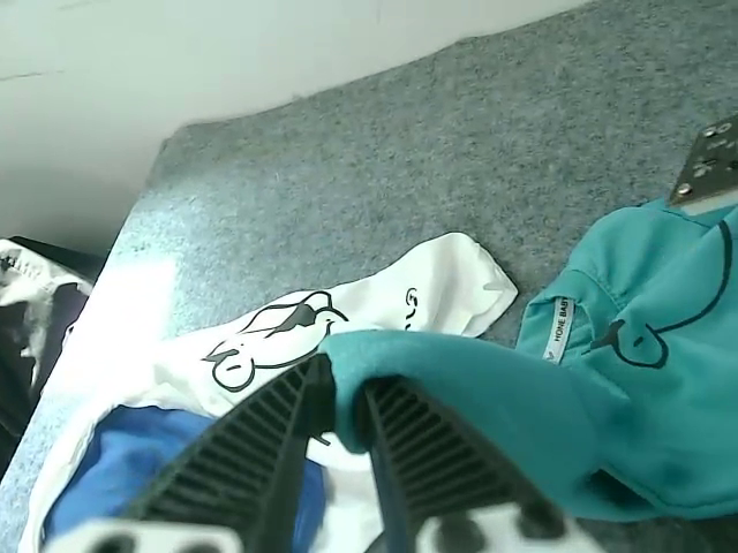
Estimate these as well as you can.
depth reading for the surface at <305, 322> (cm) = 33.4
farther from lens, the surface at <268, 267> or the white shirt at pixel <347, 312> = surface at <268, 267>
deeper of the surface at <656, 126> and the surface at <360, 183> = surface at <360, 183>
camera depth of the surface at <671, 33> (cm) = 37.2
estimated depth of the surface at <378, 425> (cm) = 10.4
